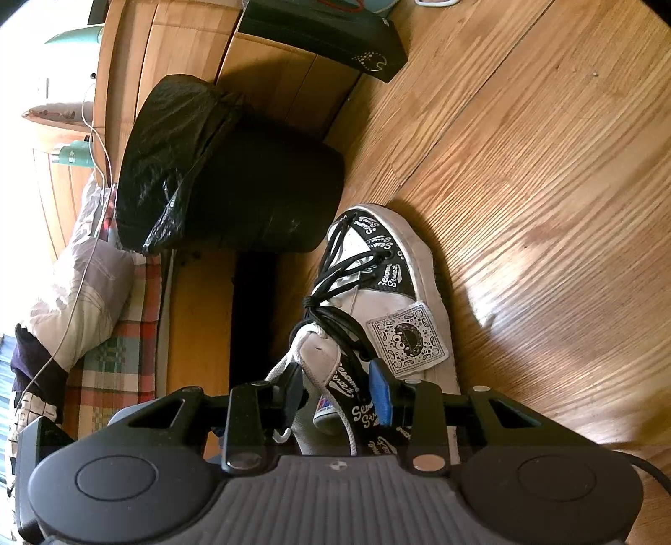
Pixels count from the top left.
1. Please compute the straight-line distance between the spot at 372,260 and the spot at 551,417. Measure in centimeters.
About 16.8cm, straight-line.
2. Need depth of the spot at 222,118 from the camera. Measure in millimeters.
It's about 314mm away.
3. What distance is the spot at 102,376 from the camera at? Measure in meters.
Approximately 0.386m.
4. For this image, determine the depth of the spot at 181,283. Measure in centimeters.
Depth: 54.1cm.
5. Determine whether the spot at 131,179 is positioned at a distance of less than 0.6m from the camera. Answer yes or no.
Yes.
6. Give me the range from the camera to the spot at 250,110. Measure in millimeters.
Estimated at 365mm.
